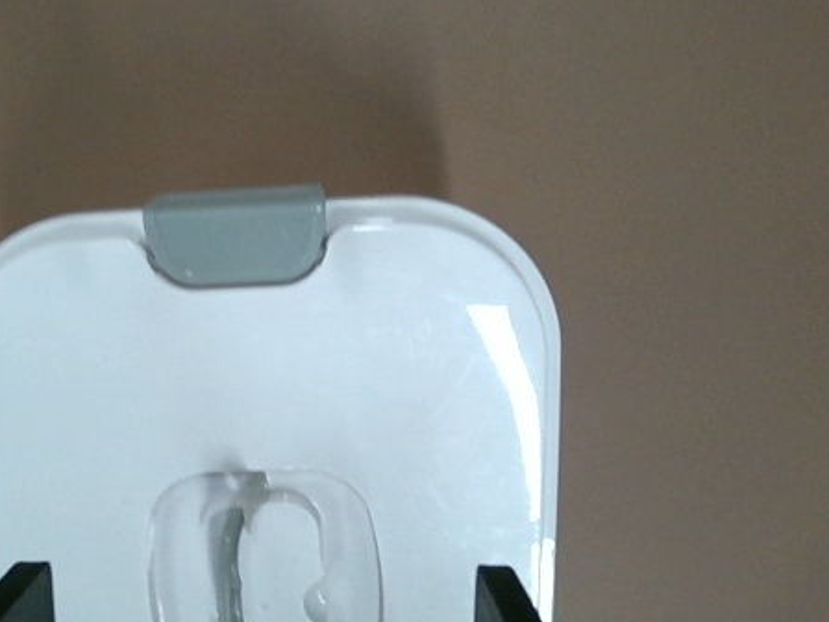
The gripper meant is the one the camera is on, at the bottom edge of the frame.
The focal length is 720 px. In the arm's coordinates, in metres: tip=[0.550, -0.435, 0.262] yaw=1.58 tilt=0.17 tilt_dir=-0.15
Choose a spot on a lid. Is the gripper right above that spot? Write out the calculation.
Lid: at (259, 411)
Going straight down, the gripper lands at: (290, 419)
Error right in the image ≈ -0.011 m
Error up in the image ≈ 0.003 m
Image right, in the arm's axes = (cos(yaw), sin(yaw)) = (cos(1.58), sin(1.58)) = (-0.009, 1.000)
Image up, in the arm's axes = (-sin(yaw), cos(yaw)) = (-1.000, -0.009)
Move = error right × image right + error up × image up = -0.011 × (-0.009, 1.000) + 0.003 × (-1.000, -0.009) = (-0.003, -0.011) m
Goal = tip + move = (0.550, -0.435) + (-0.003, -0.011) = (0.547, -0.446) m
Length of the move = √((-0.003)² + (-0.011)²) = 0.011 m
Lined up (within 0.02 m)? 0.011 < 0.02, so yes
